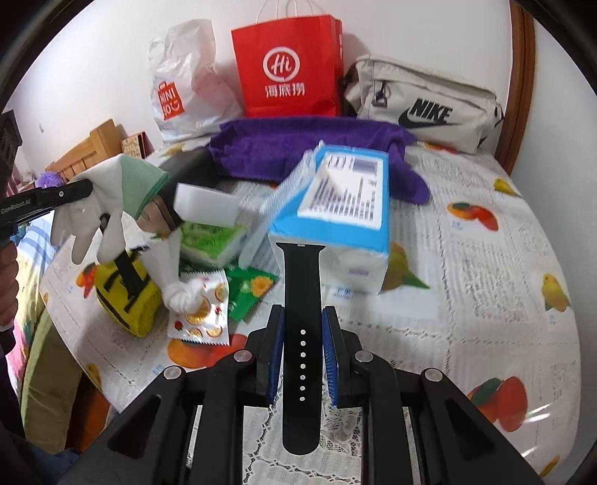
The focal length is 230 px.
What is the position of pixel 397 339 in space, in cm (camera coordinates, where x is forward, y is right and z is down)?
(16.1, 7.4, 6.8)

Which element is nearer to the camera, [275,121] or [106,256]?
[106,256]

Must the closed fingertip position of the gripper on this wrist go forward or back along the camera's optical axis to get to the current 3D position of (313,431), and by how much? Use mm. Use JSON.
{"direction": "back", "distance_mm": 46}

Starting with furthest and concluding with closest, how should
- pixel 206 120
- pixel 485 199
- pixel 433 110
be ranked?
pixel 206 120, pixel 433 110, pixel 485 199

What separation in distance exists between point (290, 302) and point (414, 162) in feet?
1.165

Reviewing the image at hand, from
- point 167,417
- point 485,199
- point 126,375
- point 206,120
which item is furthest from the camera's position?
point 206,120

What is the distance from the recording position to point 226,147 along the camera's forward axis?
403 mm

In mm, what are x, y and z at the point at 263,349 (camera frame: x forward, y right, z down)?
(78, -15, 35)

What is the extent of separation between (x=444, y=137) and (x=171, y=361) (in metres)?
0.578

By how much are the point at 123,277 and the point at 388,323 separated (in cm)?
23.9

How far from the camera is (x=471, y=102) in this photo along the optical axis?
30.9 centimetres

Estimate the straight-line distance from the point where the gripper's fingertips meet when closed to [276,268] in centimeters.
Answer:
9.4

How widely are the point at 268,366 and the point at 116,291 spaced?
21.2cm

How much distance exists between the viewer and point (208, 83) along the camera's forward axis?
39.8cm

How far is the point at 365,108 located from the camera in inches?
16.10

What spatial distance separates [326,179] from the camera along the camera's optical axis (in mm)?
203

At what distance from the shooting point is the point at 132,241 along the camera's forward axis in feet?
0.853

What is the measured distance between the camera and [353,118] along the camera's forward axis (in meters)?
0.398

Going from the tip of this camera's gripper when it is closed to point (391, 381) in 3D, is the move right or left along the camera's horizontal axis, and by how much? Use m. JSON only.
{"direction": "right", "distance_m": 0.026}

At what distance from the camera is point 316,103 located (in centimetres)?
43.2

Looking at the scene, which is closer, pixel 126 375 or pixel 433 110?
pixel 126 375

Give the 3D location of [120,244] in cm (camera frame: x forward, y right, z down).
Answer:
(15.6, -16.2, -0.8)

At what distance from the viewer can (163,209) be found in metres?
0.230

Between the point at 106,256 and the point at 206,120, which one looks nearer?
the point at 106,256

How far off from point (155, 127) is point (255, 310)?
91.4 centimetres

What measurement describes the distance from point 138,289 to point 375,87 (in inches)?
21.09

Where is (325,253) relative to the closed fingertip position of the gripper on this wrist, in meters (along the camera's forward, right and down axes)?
(0.035, 0.015, -0.036)
